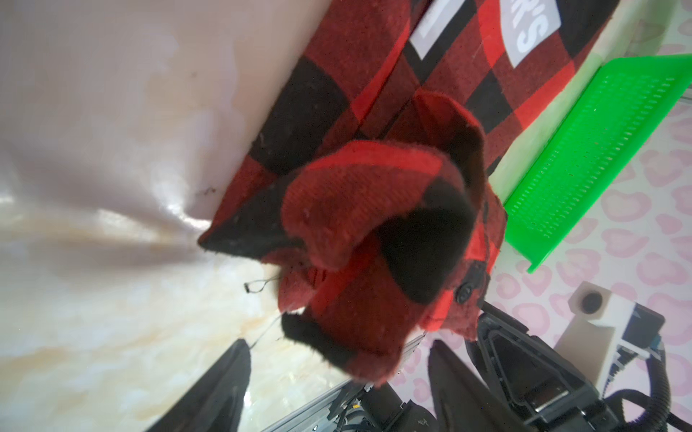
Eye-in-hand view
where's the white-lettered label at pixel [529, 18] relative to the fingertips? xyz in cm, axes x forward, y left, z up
(3.3, -10.2, 14.7)
